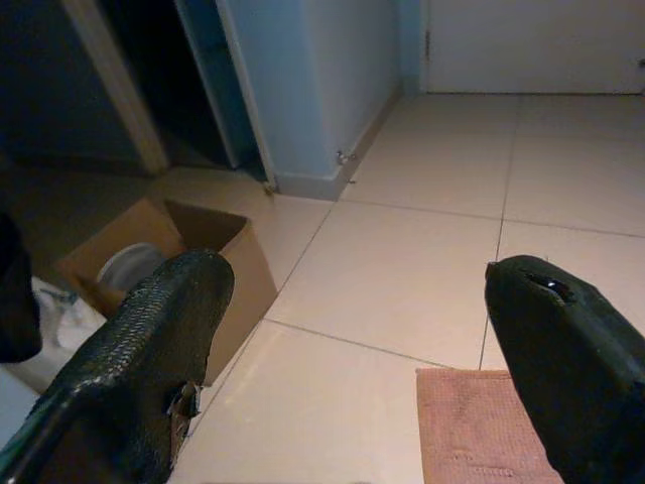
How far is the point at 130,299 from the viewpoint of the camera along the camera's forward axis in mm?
72

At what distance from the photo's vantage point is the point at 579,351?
0.068m

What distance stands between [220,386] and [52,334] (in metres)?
0.369

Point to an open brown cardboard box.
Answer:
[244, 294]

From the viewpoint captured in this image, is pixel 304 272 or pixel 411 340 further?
pixel 304 272

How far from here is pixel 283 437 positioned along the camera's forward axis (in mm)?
846

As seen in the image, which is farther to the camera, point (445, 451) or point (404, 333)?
point (404, 333)

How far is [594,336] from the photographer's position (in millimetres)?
66

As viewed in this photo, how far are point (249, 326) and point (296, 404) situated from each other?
9.42 inches

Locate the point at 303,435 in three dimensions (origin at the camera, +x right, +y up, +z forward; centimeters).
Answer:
(-4.5, -40.0, 84.3)

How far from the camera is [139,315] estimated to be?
0.067 meters

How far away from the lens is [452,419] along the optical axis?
82.1 cm

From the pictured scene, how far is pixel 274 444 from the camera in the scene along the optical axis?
2.751 feet

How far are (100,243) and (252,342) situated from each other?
0.446 metres

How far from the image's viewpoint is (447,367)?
0.900 metres

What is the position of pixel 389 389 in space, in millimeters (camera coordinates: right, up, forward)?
(137, -320, 883)

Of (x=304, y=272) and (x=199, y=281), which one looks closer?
(x=199, y=281)

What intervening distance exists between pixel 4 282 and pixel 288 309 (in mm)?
636
